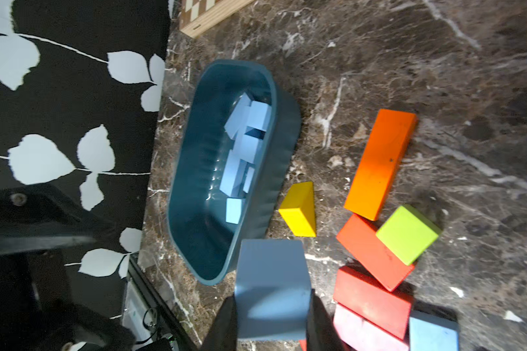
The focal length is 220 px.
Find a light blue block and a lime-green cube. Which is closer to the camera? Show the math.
Light blue block: at (233, 203), depth ~ 29.0 cm
Lime-green cube: at (407, 233), depth ~ 16.3 cm
Comparison: 16.3 < 29.0
Closer to the camera: lime-green cube
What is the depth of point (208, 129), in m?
0.339
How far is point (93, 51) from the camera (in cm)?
49.2
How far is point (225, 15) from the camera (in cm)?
37.8
